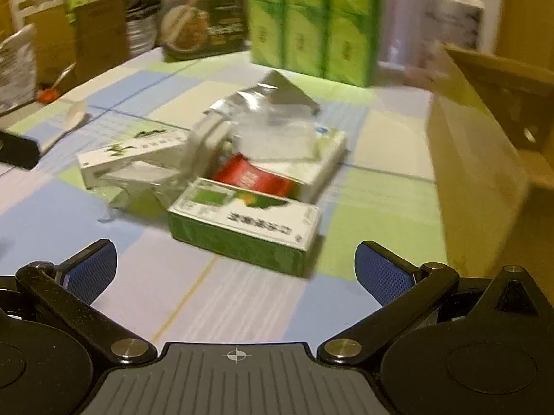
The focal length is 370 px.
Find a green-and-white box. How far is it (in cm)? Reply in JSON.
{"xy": [267, 231], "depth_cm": 26.0}
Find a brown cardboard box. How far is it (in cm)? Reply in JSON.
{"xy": [529, 156], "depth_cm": 40.6}
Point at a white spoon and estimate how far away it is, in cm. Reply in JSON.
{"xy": [76, 116], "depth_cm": 51.1}
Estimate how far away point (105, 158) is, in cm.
36.3
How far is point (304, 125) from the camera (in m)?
0.415
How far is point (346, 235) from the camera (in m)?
0.301
